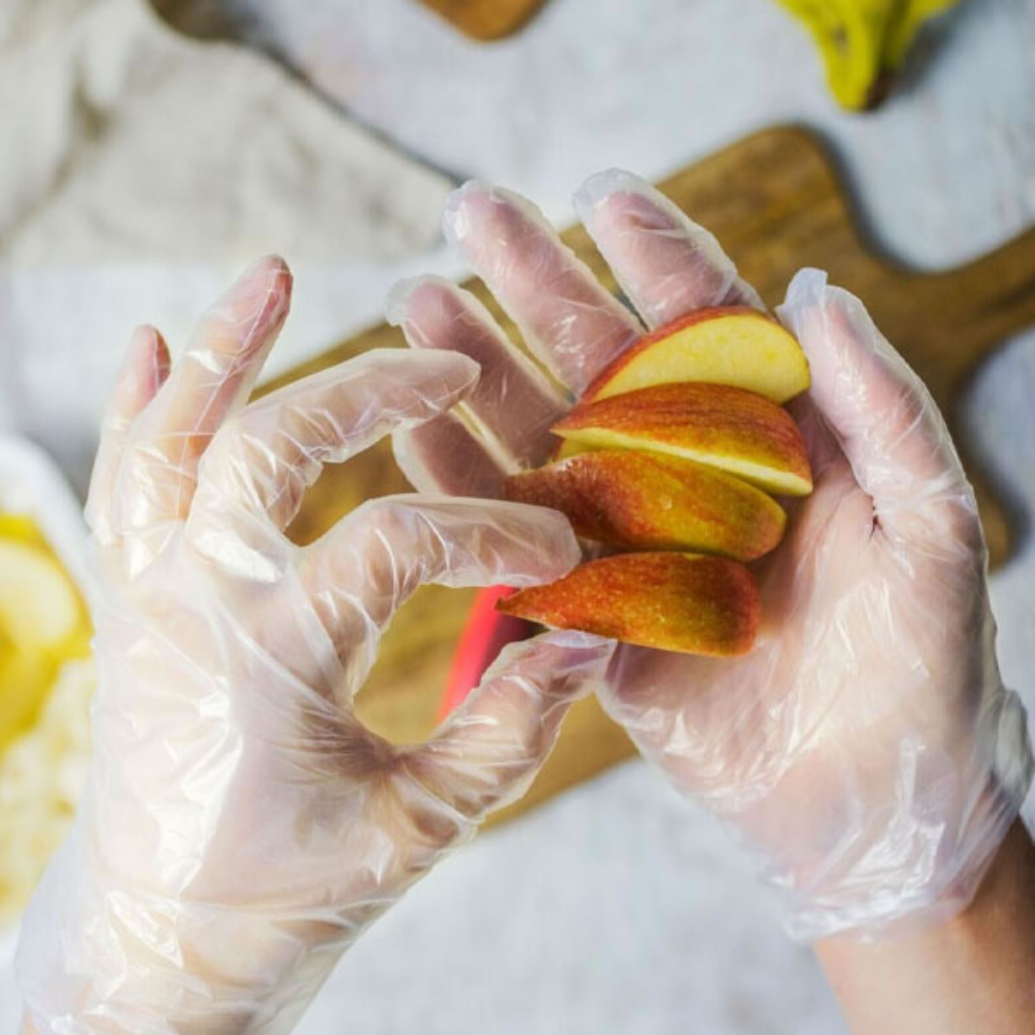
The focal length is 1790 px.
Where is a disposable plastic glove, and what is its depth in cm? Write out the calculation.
Pixel: (266, 687)
Edge pixels: (183, 1032), (287, 273)
Apparent span = √((287 - 183)² + (1032 - 273)²) = 766 px
Actual span ≈ 18.1 cm
Depth = focal length · actual span / apparent span = 1790 · 18.1 / 766 = 42.3 cm
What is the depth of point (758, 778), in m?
0.485
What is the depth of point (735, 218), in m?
0.579
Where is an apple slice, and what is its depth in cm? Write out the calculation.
Pixel: (652, 502)
Edge pixels: (508, 478), (784, 523)
Apparent span = √((784 - 508)² + (523 - 478)²) = 280 px
Actual span ≈ 7.0 cm
Depth = focal length · actual span / apparent span = 1790 · 7.0 / 280 = 44.8 cm
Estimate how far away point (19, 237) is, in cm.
64.0
